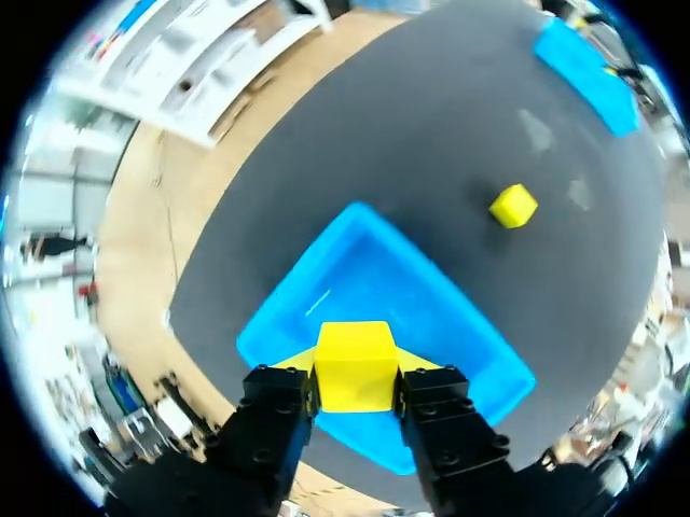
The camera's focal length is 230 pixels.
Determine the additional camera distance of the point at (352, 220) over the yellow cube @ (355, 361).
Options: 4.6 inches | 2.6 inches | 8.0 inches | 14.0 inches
2.6 inches
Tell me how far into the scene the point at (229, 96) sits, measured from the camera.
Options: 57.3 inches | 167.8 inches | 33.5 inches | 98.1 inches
33.5 inches
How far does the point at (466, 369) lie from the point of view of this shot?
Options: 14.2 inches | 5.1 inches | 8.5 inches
8.5 inches
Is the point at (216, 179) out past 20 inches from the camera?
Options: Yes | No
Yes
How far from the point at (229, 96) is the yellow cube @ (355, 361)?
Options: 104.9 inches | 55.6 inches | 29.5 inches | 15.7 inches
55.6 inches
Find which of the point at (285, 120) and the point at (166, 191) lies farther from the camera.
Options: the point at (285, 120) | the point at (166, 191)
the point at (166, 191)
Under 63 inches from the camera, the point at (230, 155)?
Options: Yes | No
Yes
